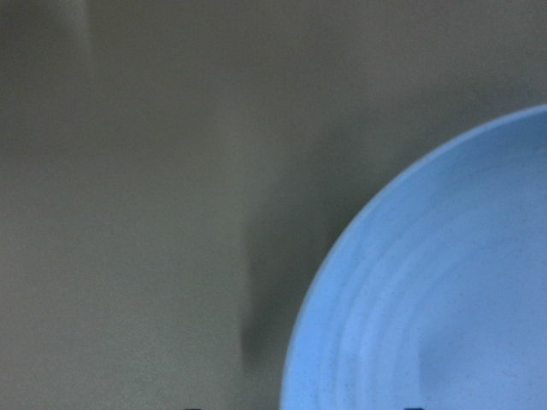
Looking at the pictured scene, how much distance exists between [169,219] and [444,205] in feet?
0.372

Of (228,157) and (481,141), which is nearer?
(481,141)

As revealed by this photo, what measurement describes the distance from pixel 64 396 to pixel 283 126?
15.5 centimetres

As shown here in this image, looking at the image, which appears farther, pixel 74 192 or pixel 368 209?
pixel 74 192

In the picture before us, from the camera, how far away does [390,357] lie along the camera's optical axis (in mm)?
162

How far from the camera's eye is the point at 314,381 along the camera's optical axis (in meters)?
0.154

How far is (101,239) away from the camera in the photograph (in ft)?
0.575

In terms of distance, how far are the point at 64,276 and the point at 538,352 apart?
0.202 meters

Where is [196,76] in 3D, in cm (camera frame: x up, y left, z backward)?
(5.6, 3.3, -17.0)

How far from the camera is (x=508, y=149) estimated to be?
147 millimetres

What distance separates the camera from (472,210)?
157mm

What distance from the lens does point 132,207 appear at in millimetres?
174

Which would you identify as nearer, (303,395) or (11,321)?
(303,395)

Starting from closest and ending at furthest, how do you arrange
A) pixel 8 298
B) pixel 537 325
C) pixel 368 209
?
1. pixel 368 209
2. pixel 537 325
3. pixel 8 298

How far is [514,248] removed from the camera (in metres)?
0.158

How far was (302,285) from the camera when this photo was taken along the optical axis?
169 millimetres

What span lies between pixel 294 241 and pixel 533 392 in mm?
114

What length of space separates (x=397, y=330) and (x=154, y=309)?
4.07 inches

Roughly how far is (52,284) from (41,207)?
1.38 inches

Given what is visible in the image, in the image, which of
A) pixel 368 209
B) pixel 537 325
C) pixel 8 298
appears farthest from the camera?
pixel 8 298

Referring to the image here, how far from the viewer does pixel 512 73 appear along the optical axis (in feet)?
0.524

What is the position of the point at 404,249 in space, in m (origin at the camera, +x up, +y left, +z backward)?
(-0.017, -0.052, -0.158)

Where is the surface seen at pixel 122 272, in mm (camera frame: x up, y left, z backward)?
(-29, 67, -175)
